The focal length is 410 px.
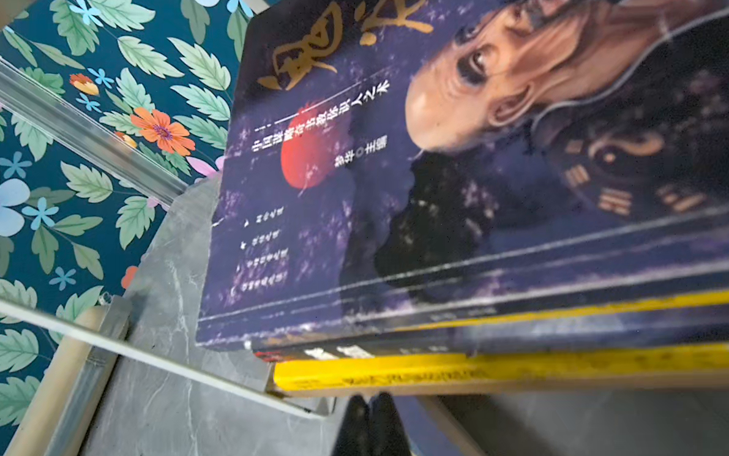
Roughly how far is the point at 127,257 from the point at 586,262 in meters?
0.673

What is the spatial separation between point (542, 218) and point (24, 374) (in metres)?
0.653

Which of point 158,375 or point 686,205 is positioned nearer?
point 686,205

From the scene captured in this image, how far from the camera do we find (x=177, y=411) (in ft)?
1.056

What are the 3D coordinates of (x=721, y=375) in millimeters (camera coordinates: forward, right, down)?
(100, 83, 32)

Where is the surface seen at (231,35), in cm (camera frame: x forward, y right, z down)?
(38.9, -13.1, -18.0)

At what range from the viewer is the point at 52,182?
56.5 centimetres

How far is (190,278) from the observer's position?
1.397ft

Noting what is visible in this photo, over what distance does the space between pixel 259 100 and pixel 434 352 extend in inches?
4.79

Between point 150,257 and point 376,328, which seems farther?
point 150,257

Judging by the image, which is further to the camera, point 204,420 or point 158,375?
point 158,375

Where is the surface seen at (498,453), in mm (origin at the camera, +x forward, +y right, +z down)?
(160, 49, 76)

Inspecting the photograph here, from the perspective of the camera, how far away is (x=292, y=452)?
227 millimetres

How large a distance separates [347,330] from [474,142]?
5.7 cm

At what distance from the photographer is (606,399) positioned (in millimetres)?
145

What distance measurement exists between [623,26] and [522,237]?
0.049 metres

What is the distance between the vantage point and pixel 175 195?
0.657 metres

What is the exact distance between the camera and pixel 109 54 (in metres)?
0.452

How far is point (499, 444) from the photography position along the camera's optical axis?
16.1cm

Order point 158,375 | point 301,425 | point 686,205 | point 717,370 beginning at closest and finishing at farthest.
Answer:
point 686,205 < point 717,370 < point 301,425 < point 158,375

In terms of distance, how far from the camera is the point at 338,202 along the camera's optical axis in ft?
0.427

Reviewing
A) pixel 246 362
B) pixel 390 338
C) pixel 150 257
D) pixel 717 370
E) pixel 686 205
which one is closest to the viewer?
pixel 686 205

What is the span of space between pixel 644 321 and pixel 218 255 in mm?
136
